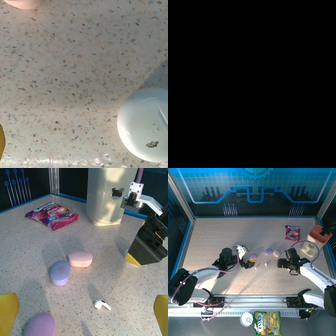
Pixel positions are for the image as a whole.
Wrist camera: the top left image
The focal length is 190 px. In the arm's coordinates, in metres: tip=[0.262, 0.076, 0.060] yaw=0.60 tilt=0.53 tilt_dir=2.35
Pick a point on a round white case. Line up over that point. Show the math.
Round white case: pixel (155, 124)
Where the gripper would land: (97, 113)
Offset right in the picture ~ 0.037 m
Offset up in the picture ~ -0.002 m
Picture right, in the arm's axes = (cos(yaw), sin(yaw)) = (cos(0.60), sin(0.60)) = (0.825, 0.565)
Picture up, in the arm's axes = (-sin(yaw), cos(yaw)) = (-0.565, 0.825)
Move = offset right * picture right + offset up * picture up = 0.037 * (0.825, 0.565) + (-0.002) * (-0.565, 0.825) = (0.032, 0.019) m
Target = tip + move = (0.262, 0.076) + (0.032, 0.019) = (0.294, 0.095) m
Length of the move = sqrt(0.032**2 + 0.019**2) = 0.037 m
Lined up to begin with (within 0.02 m)? 0.037 >= 0.02, so no
